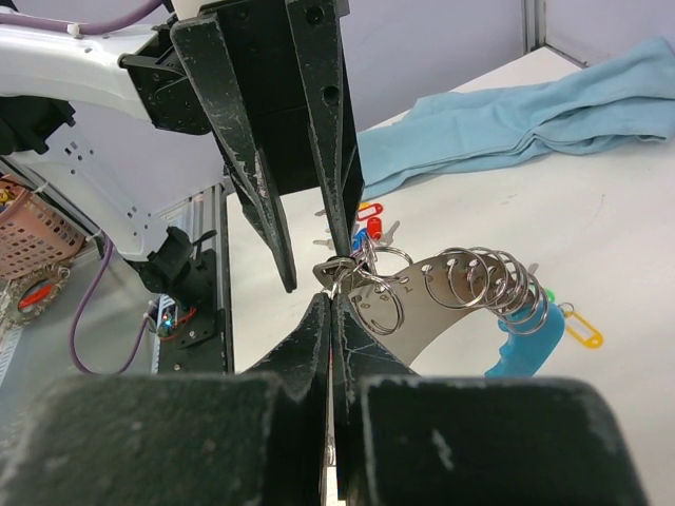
[INFO] range to the surface at column 539, row 251: 520 mm
[INFO] estimated 3D distance, the surface at column 165, row 291 to the surface at column 108, row 173: 196 mm
[INFO] the surface at column 165, row 291 camera distance: 617 mm
[INFO] lens-to-surface at column 328, row 129 distance: 179 mm
[INFO] farthest of the surface at column 108, row 173 and the surface at column 20, row 285: the surface at column 20, row 285
[INFO] lens-to-surface at column 536, row 73 distance: 743 mm
[INFO] the surface at column 367, row 137 distance from lens: 739 mm
